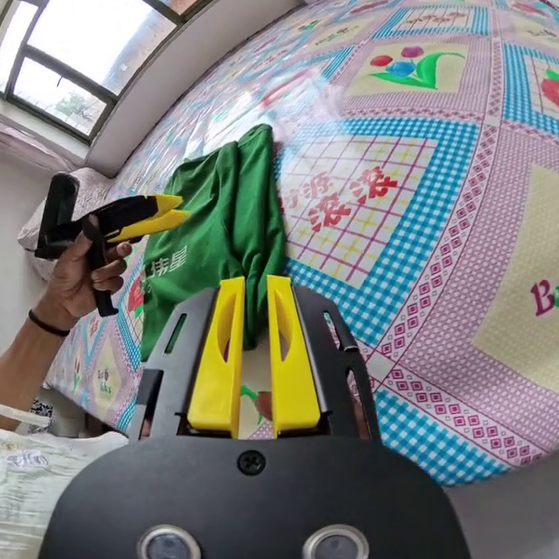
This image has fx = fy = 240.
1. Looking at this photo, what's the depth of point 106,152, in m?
1.794 m
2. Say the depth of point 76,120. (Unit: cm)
153.0 cm
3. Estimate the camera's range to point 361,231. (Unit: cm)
23.2 cm
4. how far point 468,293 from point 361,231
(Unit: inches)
4.7 in
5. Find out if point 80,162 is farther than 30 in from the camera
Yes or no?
yes
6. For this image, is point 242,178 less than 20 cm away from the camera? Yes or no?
no
